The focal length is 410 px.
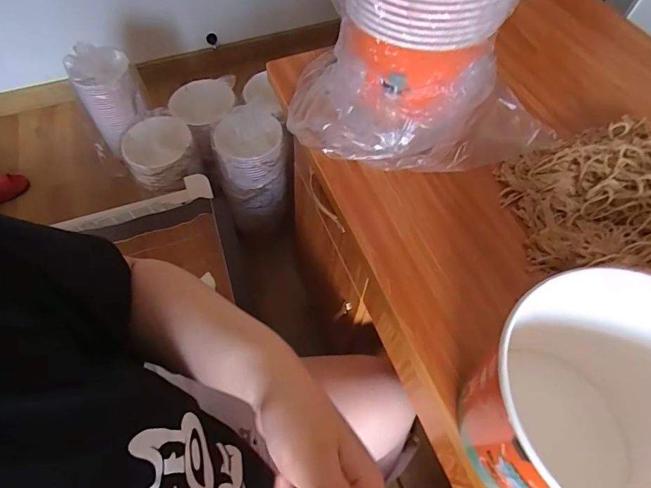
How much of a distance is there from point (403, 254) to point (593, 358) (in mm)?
180

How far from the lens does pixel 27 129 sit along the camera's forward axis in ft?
4.464

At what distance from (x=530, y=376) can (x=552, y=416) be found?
34mm

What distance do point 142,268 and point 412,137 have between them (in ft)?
1.055

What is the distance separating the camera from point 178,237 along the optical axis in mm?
795

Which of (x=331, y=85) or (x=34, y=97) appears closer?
(x=331, y=85)

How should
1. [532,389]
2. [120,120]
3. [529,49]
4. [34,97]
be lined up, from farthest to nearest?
[34,97], [120,120], [529,49], [532,389]

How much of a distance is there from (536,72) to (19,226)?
2.135 ft

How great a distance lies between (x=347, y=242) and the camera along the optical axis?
0.592 m

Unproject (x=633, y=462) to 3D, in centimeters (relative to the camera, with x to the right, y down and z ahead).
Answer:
(23.0, 16.5, 33.3)

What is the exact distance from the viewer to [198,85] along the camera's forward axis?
3.203 feet

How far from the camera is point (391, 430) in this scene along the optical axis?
0.593 metres

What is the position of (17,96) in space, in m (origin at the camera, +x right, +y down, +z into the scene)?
(-1.059, -0.506, 1.320)

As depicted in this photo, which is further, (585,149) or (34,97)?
(34,97)

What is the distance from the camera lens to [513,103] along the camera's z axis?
19.62 inches

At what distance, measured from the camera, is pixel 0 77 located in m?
1.265

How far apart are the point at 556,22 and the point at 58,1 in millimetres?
1253

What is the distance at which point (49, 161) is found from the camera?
4.577 ft

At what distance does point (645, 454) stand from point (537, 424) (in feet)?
0.233

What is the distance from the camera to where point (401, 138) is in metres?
0.474

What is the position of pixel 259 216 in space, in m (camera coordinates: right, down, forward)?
(-0.180, -0.073, 1.089)

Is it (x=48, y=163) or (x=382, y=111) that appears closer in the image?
(x=382, y=111)

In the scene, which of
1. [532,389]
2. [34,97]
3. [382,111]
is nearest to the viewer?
[532,389]
